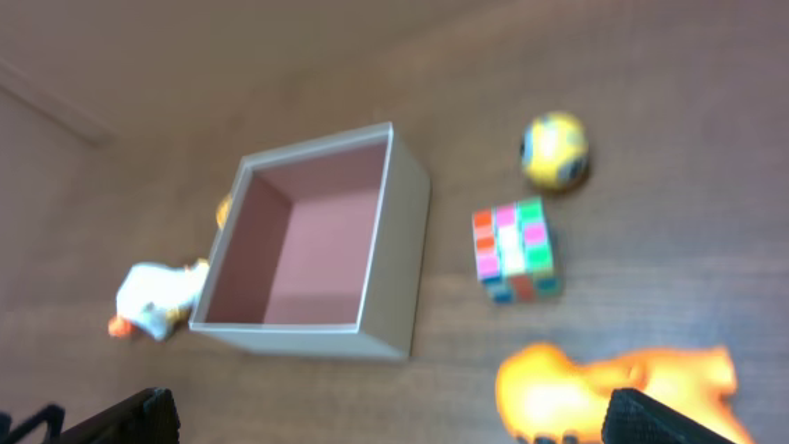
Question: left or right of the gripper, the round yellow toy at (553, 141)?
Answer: Right

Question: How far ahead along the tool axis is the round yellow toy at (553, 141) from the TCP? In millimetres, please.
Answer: About 300 millimetres

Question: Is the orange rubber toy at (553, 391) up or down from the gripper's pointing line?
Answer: Down

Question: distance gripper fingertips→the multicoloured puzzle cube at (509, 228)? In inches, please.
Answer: About 10.9 inches

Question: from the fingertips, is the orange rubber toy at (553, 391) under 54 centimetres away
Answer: Yes

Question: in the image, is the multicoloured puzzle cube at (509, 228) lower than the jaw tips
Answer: No

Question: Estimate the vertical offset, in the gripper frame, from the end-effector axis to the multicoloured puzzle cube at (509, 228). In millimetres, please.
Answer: 60 millimetres down

